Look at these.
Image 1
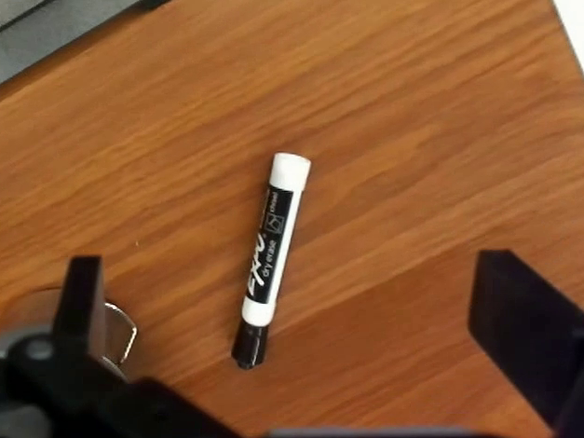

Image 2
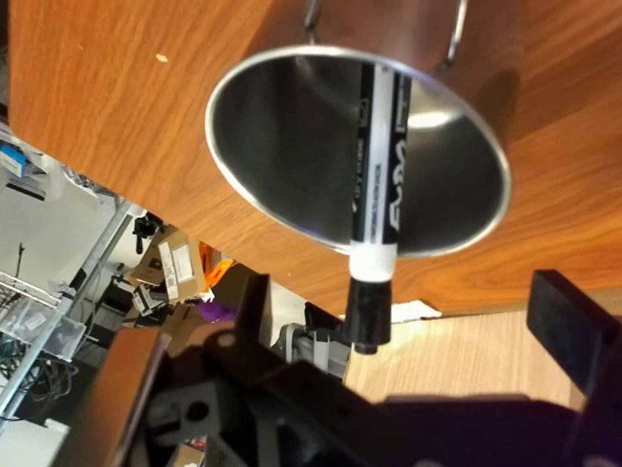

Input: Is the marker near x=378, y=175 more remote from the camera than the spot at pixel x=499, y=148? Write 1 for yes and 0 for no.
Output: 1
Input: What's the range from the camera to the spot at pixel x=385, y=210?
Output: 0.168 m
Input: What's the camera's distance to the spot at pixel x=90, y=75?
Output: 0.269 m
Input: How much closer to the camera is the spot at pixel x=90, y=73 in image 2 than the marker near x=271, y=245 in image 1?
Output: 0.098 m
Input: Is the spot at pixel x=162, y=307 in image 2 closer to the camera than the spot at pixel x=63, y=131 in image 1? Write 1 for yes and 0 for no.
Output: 0
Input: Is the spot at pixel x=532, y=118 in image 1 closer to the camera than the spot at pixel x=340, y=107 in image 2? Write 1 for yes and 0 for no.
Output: 0
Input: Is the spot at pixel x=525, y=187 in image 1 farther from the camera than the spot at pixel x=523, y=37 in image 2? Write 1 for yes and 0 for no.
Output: 1
